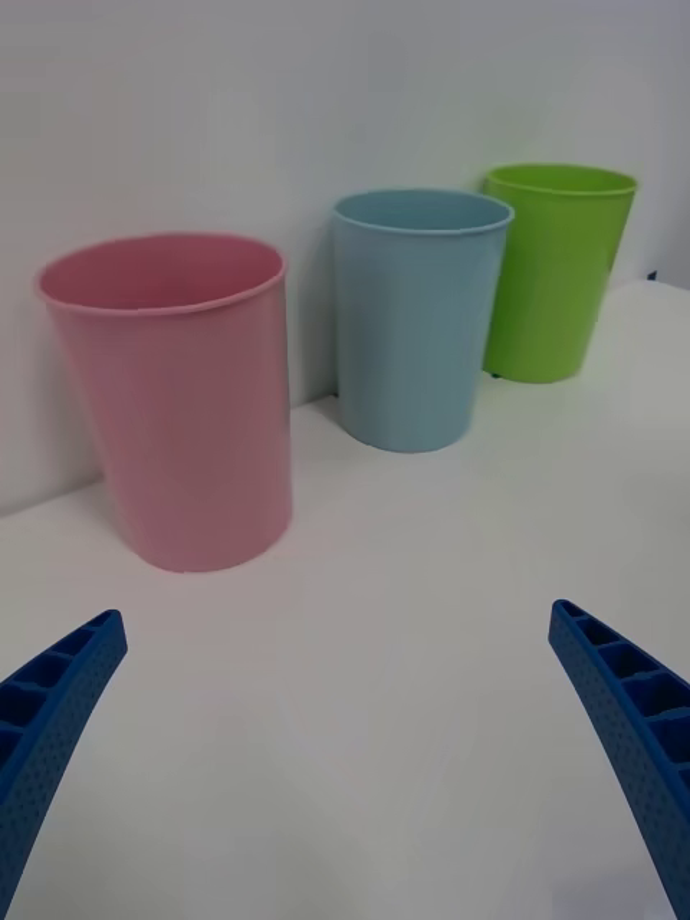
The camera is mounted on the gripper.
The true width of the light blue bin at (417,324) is 5.9 inches.
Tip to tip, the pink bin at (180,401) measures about 10.5 inches.
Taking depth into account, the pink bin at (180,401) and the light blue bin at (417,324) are 9.2 inches apart.
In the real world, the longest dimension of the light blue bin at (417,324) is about 10.4 inches.
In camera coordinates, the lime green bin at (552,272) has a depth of 24.4 inches.
